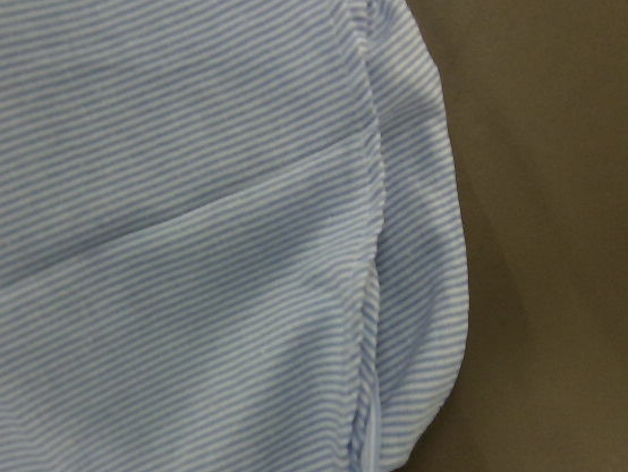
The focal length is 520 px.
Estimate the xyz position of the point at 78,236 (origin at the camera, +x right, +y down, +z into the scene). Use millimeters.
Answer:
(-75, 0, 167)

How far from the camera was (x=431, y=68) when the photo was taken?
0.174 m

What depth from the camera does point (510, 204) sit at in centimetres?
18.2

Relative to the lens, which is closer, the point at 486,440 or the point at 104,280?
the point at 104,280

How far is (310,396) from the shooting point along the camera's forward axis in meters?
0.167

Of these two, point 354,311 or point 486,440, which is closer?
point 354,311

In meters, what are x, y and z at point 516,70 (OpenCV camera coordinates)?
(0.069, -0.056, 0.178)

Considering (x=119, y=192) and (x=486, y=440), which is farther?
(x=486, y=440)

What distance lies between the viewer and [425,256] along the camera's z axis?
0.174 meters

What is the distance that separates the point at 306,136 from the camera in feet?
0.569

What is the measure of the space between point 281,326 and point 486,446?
3.44 inches

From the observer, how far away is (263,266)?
175 mm

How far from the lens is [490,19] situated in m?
0.176

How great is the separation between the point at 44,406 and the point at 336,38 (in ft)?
0.505

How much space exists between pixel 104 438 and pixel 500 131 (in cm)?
16.7

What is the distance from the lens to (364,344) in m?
0.165

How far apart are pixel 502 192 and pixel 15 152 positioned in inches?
6.34

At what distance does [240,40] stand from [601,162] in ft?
0.421

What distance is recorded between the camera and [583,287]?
0.600 ft

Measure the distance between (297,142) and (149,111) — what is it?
49mm

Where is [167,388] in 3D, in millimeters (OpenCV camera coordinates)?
(-48, 50, 172)
